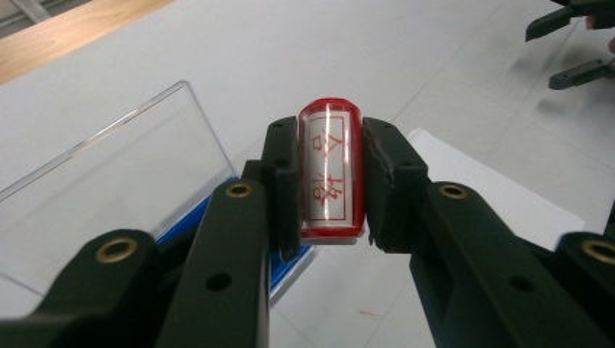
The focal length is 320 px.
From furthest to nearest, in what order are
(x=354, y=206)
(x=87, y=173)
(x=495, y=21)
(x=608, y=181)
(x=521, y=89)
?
(x=495, y=21), (x=521, y=89), (x=608, y=181), (x=87, y=173), (x=354, y=206)

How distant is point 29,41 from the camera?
1.182ft

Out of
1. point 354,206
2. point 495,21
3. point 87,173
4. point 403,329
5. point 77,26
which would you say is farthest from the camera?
point 495,21

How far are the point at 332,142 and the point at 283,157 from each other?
0.074ft

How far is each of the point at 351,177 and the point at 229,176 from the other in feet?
0.586

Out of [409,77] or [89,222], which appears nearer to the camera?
[89,222]

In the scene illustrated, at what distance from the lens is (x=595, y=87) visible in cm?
36.3

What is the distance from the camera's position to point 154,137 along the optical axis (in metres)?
0.279

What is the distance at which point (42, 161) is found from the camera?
0.258 meters

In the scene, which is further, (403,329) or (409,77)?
(409,77)

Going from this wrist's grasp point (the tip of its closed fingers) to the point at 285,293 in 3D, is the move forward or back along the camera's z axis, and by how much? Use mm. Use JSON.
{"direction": "forward", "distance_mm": 115}

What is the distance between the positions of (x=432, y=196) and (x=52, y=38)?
46.7cm

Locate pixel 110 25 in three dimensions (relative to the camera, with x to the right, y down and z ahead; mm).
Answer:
(-241, -182, 382)

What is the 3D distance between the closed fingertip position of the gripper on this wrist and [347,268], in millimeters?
150

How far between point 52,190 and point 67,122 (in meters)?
0.069

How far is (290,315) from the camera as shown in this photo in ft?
0.708

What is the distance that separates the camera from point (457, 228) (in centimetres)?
6.6

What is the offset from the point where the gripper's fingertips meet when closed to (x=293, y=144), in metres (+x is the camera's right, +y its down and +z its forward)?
(-0.009, -0.005, -0.011)

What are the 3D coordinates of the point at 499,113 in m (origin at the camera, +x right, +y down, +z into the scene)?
(0.202, -0.064, 0.329)

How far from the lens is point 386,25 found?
387mm

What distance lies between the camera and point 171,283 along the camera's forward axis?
67 mm

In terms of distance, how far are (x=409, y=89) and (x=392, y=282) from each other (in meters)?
0.204

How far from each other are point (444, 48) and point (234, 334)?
16.17 inches

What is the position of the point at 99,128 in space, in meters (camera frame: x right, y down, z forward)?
(-0.186, -0.041, 0.279)

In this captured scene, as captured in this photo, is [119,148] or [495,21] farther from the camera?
[495,21]

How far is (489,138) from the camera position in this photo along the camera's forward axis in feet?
1.017

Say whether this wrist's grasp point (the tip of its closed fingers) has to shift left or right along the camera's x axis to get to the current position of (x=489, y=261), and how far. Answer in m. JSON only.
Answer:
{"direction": "right", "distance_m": 0.029}
